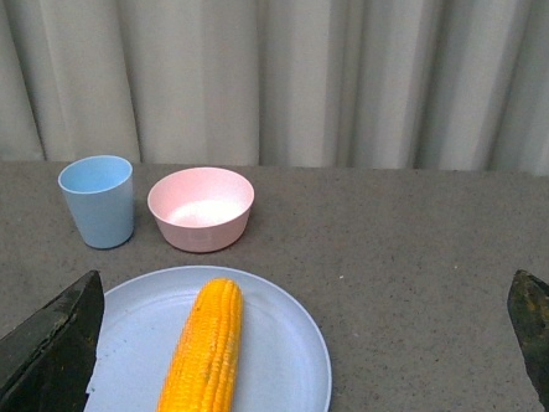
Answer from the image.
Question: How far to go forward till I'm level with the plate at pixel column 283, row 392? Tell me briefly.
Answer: It's 0.169 m.

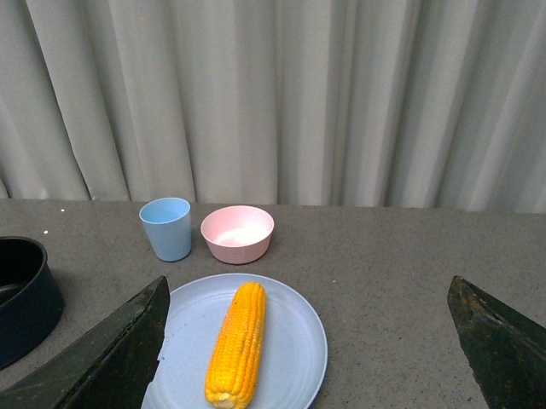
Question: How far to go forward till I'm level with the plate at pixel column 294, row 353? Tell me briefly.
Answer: It's 0.179 m.

